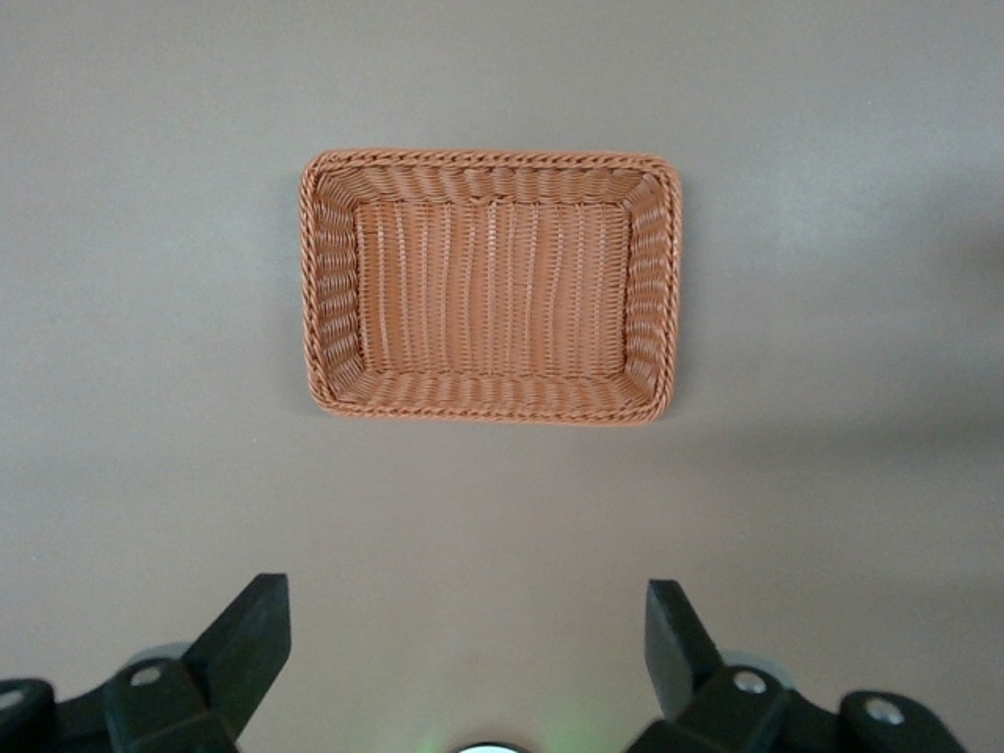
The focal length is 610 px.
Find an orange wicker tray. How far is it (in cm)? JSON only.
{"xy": [490, 286], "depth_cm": 61.1}
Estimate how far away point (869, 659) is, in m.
0.664
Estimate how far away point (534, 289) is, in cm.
61.0
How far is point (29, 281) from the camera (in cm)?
62.9
